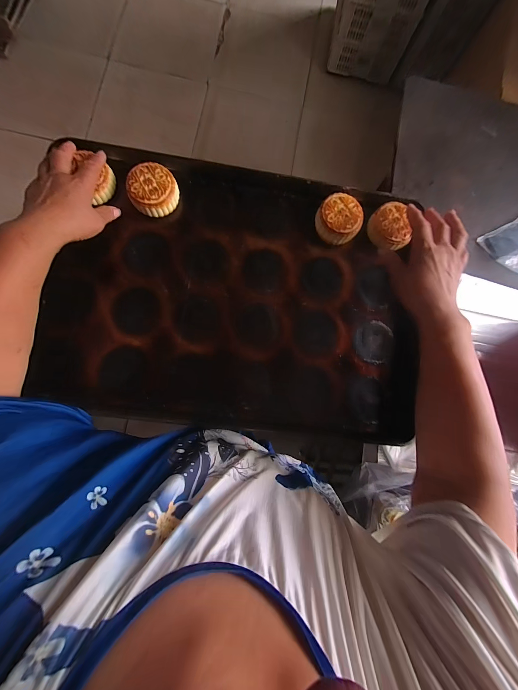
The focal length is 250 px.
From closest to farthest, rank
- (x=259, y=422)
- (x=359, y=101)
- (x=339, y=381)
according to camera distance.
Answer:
(x=259, y=422)
(x=339, y=381)
(x=359, y=101)

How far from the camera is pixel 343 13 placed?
1.410 meters

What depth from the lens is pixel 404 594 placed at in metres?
0.211

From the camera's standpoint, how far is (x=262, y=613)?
16.8 cm

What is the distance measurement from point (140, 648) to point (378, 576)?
20.2 centimetres

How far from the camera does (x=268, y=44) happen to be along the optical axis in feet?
5.458

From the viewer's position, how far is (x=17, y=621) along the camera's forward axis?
13.3 cm

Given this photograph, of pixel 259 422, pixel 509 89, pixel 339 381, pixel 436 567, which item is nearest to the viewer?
pixel 436 567

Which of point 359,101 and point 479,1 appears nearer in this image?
point 479,1

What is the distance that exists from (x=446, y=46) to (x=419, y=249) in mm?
2086

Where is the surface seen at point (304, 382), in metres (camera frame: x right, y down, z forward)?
(0.070, 0.057, 0.384)

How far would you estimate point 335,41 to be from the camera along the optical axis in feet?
4.979

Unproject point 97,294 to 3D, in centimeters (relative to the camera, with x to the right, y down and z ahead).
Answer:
(-24.8, -7.8, 38.3)

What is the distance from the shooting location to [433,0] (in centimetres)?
128.7

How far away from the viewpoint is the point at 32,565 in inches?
6.23

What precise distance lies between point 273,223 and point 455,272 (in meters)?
0.271

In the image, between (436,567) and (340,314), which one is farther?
(340,314)

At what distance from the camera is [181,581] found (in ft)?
0.563

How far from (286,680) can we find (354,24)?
8.008ft

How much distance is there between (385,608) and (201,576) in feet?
0.503

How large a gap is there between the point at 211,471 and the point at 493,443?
30.8 centimetres

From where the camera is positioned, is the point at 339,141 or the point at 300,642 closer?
the point at 300,642

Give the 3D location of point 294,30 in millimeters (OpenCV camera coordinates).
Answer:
(246, -2163, 1714)
